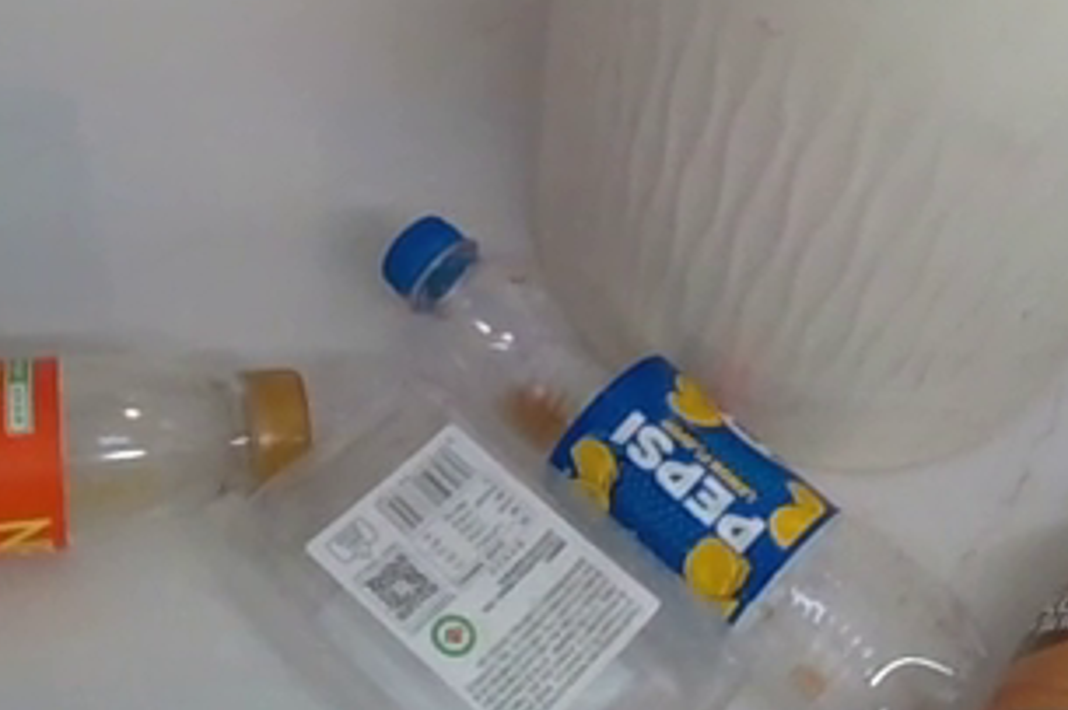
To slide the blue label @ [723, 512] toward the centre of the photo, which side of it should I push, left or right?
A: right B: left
A: right
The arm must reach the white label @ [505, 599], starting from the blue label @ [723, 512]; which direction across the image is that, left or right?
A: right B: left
B: left
